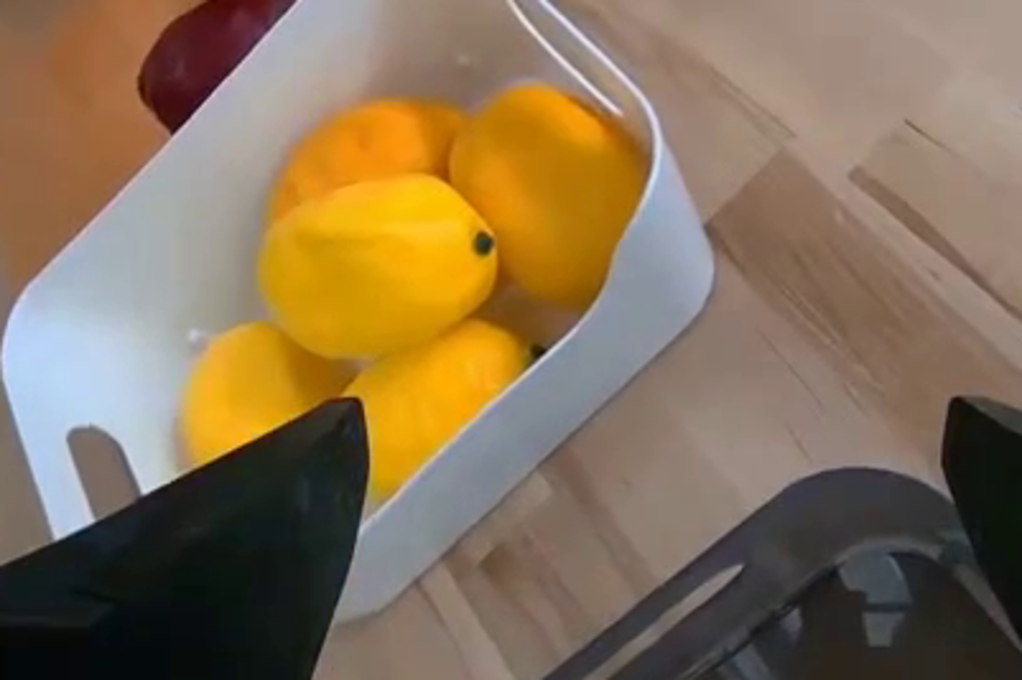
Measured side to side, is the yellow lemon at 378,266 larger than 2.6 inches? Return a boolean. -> False
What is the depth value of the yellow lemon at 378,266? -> 20.9 centimetres.
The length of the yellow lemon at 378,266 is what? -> 6.3 centimetres.
